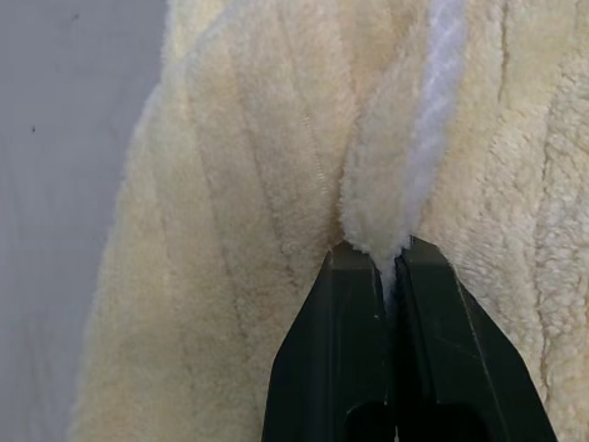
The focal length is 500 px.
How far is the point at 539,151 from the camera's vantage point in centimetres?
8.8

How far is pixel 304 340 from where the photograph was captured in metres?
0.07

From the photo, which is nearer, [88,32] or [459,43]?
[459,43]

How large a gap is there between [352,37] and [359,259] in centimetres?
4.9

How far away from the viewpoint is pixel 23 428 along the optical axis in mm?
145

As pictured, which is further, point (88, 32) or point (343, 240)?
point (88, 32)

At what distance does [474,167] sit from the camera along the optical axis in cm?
9.1

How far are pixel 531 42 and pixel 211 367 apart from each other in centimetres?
8.9

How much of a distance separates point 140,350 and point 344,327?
59mm

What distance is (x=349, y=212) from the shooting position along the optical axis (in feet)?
0.30

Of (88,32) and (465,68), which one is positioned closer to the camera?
(465,68)

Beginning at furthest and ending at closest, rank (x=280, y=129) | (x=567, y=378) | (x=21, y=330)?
1. (x=21, y=330)
2. (x=280, y=129)
3. (x=567, y=378)

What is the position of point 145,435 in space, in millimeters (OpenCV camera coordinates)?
(-30, 44, 104)

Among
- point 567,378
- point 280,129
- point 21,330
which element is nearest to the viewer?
point 567,378

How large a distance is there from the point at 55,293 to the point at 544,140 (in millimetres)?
135

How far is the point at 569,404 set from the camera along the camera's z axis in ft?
0.25

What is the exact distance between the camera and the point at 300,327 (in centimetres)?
7.1

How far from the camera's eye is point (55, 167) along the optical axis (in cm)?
16.6

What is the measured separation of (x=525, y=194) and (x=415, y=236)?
0.02m

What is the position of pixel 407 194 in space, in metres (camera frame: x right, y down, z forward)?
(0.021, -0.005, 0.089)

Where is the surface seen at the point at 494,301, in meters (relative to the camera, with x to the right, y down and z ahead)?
(0.035, 0.014, 0.086)

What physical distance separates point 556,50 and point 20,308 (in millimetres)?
162

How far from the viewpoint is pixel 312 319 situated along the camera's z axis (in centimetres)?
7.1
